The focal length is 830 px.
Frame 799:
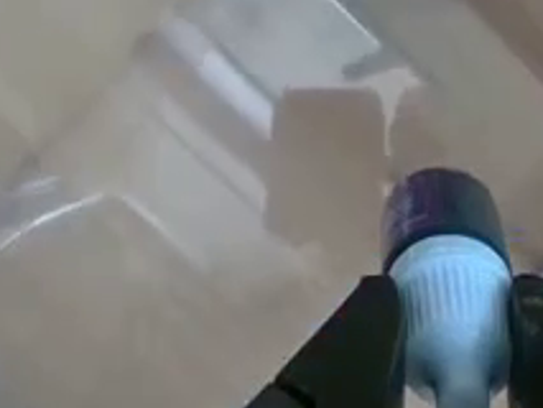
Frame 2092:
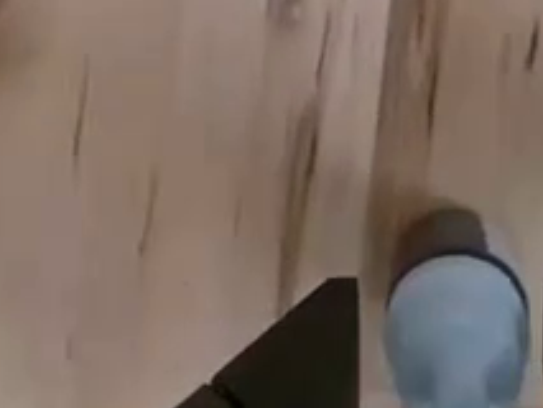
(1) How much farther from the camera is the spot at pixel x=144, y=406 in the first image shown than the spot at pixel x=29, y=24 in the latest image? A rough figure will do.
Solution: 64mm.
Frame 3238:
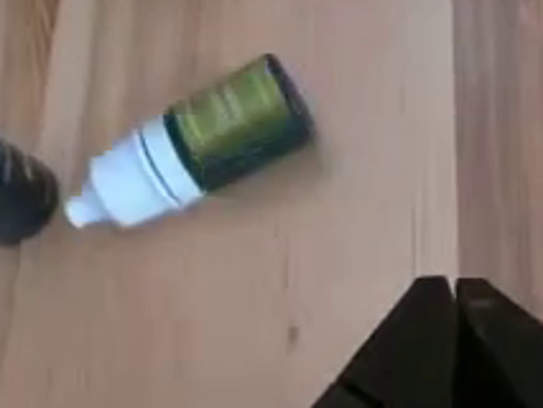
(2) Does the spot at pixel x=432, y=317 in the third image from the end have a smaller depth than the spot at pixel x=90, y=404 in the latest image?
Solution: Yes.
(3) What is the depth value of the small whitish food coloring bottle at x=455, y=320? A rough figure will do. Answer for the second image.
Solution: 95mm.
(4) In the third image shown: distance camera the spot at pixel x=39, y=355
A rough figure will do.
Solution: 171mm.
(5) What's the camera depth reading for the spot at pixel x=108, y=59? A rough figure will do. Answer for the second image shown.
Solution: 128mm.
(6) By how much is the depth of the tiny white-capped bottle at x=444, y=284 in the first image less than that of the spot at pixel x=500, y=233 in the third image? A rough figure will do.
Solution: 47mm.
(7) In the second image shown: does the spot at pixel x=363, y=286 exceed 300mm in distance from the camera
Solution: No.
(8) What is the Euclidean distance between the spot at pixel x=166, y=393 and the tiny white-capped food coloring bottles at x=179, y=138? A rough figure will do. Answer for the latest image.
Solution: 48mm.
